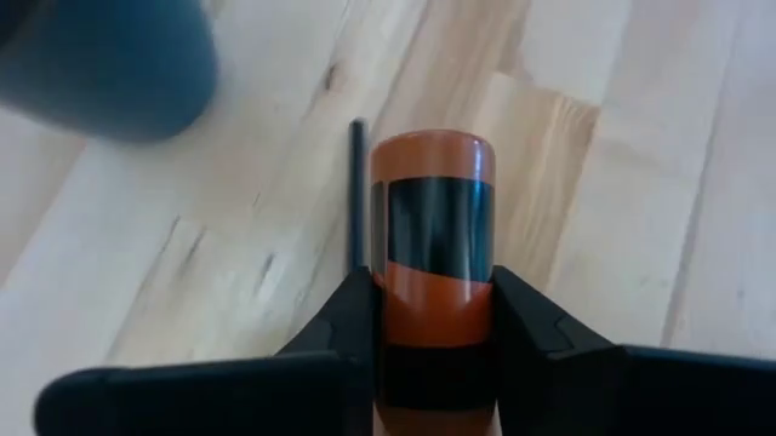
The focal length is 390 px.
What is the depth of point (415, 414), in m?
0.09
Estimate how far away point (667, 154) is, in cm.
14.7
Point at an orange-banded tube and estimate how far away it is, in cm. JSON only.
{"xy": [432, 164], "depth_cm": 9.0}
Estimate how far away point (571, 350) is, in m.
0.06
